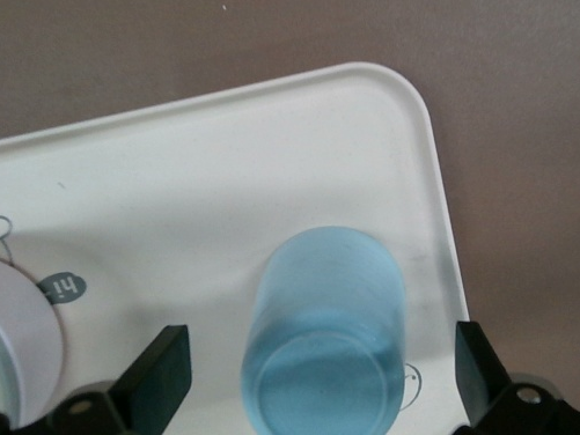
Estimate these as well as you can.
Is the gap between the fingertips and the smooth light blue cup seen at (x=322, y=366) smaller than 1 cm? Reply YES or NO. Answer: NO
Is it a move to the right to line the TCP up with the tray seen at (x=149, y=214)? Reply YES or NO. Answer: NO
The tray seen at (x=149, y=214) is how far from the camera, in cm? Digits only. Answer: 22.4
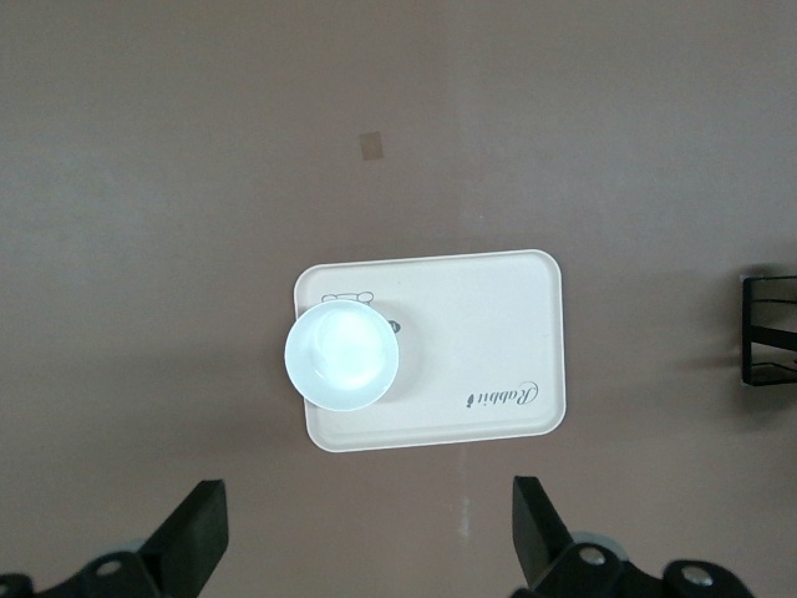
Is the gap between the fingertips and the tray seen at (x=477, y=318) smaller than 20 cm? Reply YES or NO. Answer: NO
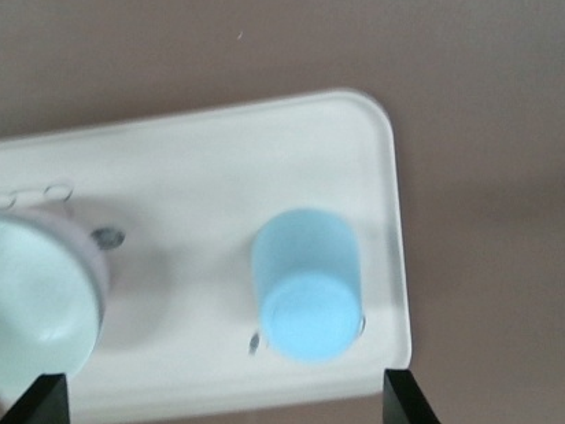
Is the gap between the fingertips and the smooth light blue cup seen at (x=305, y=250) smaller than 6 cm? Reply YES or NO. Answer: NO
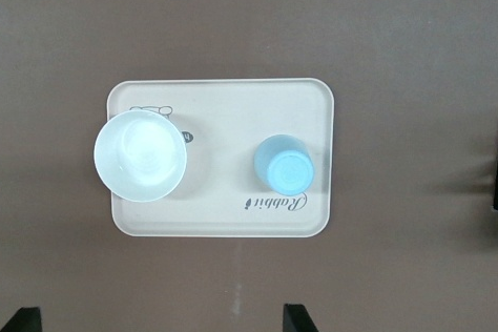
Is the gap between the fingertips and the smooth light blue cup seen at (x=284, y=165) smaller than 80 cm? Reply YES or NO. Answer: YES
